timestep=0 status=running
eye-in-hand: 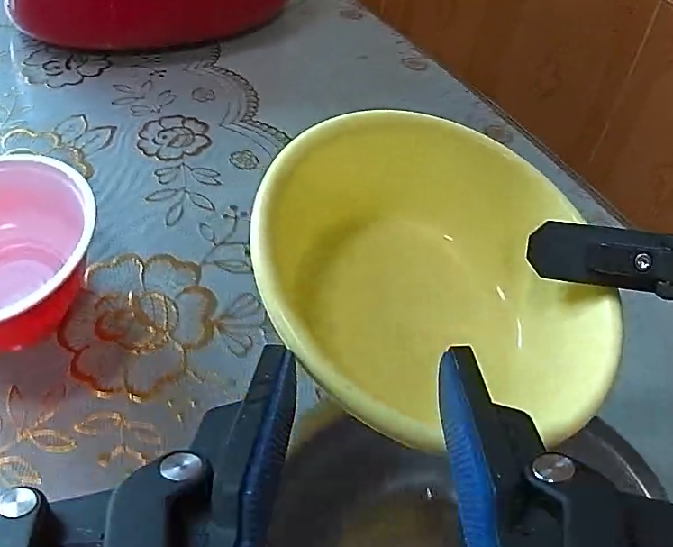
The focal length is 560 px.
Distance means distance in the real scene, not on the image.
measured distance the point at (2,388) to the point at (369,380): 20 cm
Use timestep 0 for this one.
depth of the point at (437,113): 46 cm
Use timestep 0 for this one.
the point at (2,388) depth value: 24 cm
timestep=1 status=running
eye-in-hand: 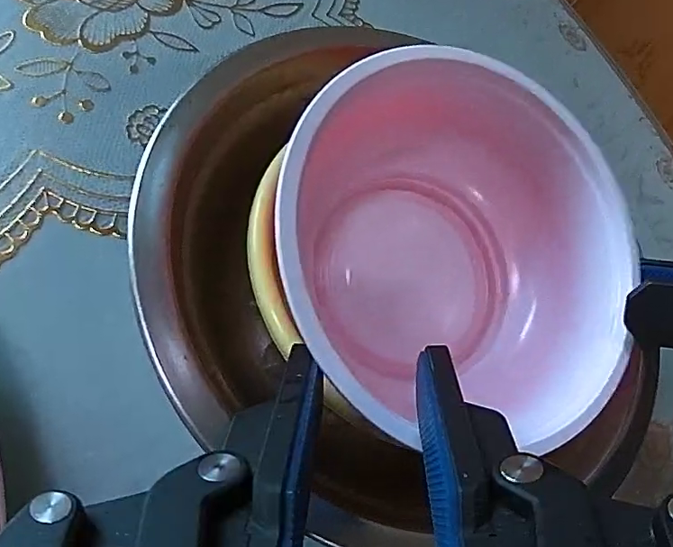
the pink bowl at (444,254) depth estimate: 18 cm
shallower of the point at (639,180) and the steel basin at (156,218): the steel basin at (156,218)
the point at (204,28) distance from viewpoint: 24 cm
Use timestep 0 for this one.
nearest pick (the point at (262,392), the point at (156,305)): the point at (262,392)
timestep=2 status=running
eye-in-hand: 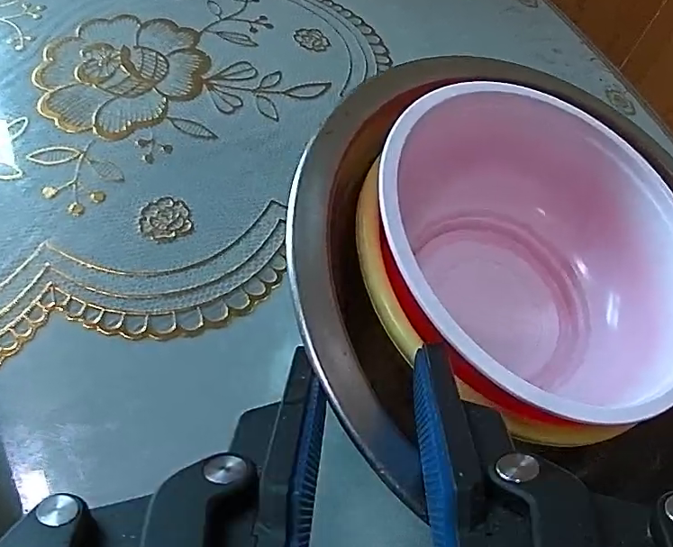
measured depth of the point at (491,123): 17 cm
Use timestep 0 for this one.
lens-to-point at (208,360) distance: 27 cm
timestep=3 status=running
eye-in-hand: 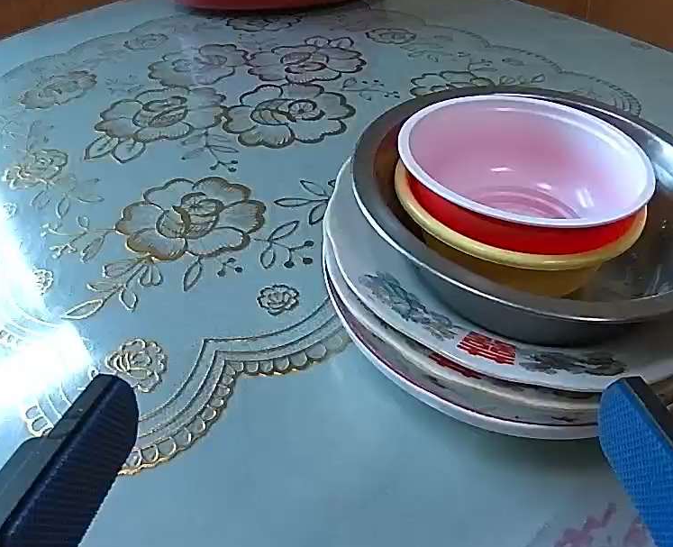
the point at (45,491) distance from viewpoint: 7 cm
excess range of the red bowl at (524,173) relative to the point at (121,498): 7 cm
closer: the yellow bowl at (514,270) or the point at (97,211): the yellow bowl at (514,270)
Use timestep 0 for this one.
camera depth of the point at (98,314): 28 cm
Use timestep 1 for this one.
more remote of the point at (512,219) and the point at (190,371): the point at (512,219)
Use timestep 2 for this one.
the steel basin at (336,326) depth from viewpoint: 12 cm
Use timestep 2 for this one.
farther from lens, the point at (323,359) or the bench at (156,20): the bench at (156,20)
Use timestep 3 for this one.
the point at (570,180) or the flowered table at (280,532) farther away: the point at (570,180)
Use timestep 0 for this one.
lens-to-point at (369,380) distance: 16 cm
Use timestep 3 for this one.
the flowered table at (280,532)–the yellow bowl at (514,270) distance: 13 cm
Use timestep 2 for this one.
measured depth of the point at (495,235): 19 cm
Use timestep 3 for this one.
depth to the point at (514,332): 19 cm
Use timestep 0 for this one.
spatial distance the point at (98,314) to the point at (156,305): 3 cm
